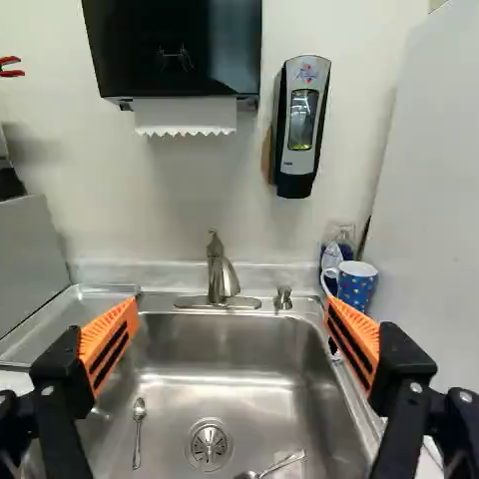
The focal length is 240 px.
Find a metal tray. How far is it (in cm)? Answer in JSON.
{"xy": [79, 303], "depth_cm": 71.3}
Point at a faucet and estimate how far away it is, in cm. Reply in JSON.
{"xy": [224, 278], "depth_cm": 46.7}
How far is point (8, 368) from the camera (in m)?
0.500
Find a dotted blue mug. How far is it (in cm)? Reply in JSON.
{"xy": [356, 274], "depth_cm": 57.9}
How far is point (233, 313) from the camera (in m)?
0.666
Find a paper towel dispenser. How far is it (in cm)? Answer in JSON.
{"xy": [155, 47], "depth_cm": 38.9}
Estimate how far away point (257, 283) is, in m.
0.766
